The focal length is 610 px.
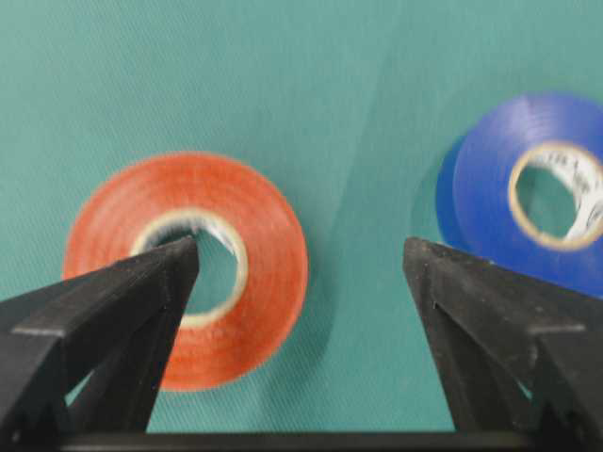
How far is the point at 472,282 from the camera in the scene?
112 millimetres

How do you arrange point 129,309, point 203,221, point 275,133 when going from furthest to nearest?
point 275,133, point 203,221, point 129,309

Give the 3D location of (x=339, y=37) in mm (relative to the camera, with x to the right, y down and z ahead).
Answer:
(15, -73, 225)

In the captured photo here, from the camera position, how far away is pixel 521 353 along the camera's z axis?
0.09 metres

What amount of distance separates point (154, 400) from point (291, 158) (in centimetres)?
11.0

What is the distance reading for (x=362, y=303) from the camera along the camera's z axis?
8.26 inches

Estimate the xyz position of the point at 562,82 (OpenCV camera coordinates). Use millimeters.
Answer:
(100, -58, 232)

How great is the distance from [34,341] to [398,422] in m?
0.14

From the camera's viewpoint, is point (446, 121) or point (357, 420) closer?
point (357, 420)

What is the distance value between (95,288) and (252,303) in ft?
0.26

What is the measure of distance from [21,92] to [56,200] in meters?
0.04

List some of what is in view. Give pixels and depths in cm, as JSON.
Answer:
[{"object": "blue tape", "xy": [542, 193], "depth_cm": 22.3}, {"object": "orange tape", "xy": [274, 259], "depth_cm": 19.0}]

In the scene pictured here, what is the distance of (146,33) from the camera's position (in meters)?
0.22

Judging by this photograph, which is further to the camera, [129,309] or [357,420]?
[357,420]

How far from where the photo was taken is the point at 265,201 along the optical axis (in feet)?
0.63

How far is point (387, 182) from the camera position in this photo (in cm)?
21.8

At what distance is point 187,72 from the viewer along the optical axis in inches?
8.51

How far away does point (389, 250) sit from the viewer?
21.4 centimetres
